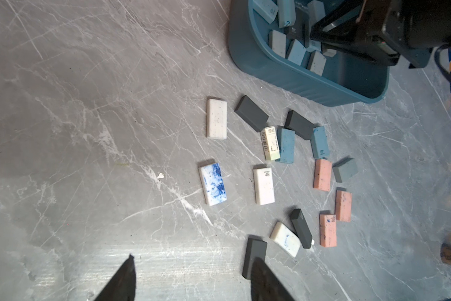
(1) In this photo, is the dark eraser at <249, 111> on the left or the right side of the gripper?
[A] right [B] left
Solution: A
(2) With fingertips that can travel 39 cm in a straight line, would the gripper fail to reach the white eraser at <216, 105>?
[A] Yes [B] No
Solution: B
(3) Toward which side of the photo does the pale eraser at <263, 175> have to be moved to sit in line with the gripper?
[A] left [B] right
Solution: A
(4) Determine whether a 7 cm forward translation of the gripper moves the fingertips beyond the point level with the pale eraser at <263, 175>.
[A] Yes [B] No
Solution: B
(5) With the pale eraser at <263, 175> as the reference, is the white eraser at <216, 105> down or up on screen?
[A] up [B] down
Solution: A
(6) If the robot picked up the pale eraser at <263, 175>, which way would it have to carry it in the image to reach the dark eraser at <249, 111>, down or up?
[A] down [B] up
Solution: B
